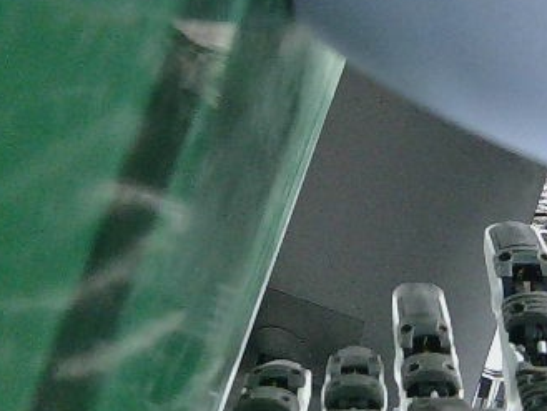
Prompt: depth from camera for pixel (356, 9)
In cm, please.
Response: I'd say 13.2 cm.

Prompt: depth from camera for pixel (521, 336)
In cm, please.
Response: I'd say 18.8 cm.

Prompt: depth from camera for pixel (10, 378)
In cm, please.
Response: I'd say 6.9 cm.

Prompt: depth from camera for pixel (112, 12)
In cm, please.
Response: I'd say 6.6 cm.

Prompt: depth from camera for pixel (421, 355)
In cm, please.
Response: I'd say 22.5 cm.

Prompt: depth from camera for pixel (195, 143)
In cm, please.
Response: I'd say 10.7 cm.

